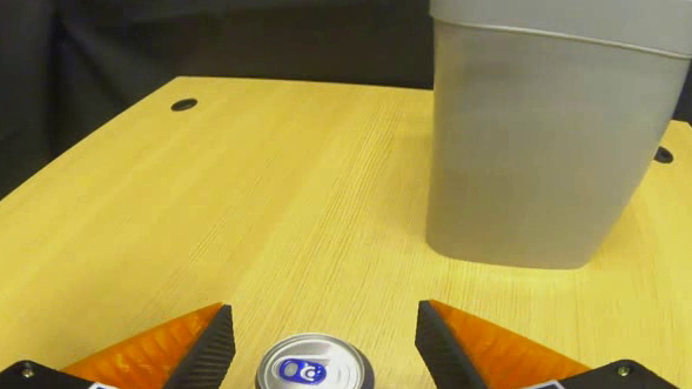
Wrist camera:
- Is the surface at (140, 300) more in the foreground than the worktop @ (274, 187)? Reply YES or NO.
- YES.
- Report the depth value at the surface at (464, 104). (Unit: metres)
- Roughly 0.239 m.
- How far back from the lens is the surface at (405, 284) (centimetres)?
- Roughly 31.4 cm.
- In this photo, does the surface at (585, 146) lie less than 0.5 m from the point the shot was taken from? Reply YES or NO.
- YES.
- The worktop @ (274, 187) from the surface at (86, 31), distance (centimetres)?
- Roughly 68.3 cm.
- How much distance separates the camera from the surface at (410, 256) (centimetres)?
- Roughly 34.0 cm.
